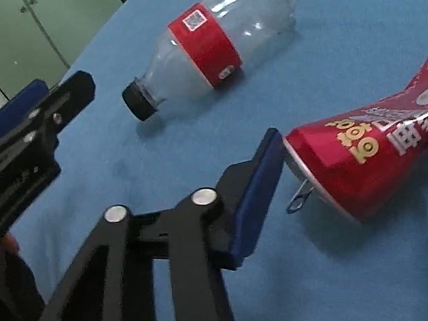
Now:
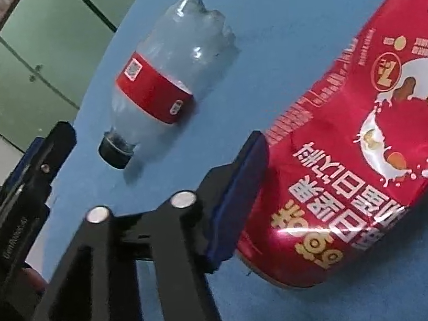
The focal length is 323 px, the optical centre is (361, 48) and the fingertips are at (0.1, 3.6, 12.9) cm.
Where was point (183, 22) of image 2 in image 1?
out of view
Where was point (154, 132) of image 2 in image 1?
[187, 93]
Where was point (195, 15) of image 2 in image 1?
out of view
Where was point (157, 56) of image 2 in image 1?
[224, 15]
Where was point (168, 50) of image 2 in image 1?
[238, 12]
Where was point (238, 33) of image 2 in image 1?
[297, 20]
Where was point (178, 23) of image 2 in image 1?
out of view
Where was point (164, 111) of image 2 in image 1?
[214, 73]
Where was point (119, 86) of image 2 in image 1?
[173, 33]
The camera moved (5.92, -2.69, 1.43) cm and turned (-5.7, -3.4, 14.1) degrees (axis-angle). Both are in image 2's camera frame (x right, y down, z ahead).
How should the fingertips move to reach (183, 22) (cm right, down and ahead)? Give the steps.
Same point in image 1: out of view, so can't triangulate
Depth ~ 21.4 cm
Right of the camera ~ -13.3 cm
Down from the camera ~ -1.9 cm
From the fingertips = (right, down, depth) - fingertips = (-13.3, -1.9, 21.4) - (0.1, 3.6, 12.9) = (-13.4, -5.5, 8.5) cm
If I closed now, would that point be between the fingertips? no
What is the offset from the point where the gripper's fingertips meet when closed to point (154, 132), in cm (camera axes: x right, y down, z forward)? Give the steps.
Same point in image 1: (187, 93)
Lens distortion: too large to triangulate
Depth ~ 20.2 cm
Right of the camera ~ -15.7 cm
Down from the camera ~ 6.3 cm
From the fingertips = (right, down, depth) - fingertips = (-15.7, 6.3, 20.2) - (0.1, 3.6, 12.9) = (-15.8, 2.7, 7.3) cm
If I closed now, would that point be between the fingertips? no
